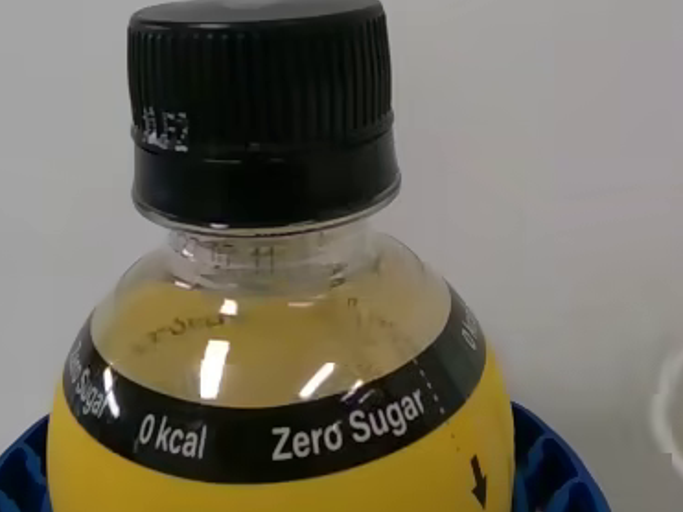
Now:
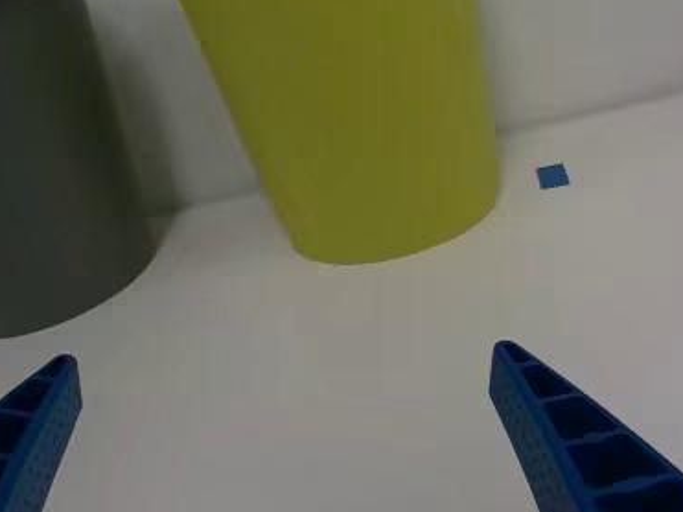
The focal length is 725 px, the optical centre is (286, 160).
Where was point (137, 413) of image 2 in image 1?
out of view
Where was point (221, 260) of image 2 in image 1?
out of view
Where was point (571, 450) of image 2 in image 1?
on the gripper
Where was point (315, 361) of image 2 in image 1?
out of view
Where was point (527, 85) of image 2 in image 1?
out of view
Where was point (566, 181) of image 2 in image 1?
out of view
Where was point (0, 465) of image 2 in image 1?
on the gripper
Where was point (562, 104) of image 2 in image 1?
out of view
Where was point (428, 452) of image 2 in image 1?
out of view
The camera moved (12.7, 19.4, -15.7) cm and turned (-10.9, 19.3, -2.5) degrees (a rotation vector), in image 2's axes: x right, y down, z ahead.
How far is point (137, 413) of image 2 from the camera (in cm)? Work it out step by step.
In image 1: out of view, so can't triangulate
Depth ≈ 38.9 cm
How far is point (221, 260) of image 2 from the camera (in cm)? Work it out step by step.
In image 1: out of view, so can't triangulate
Depth ≈ 54.2 cm
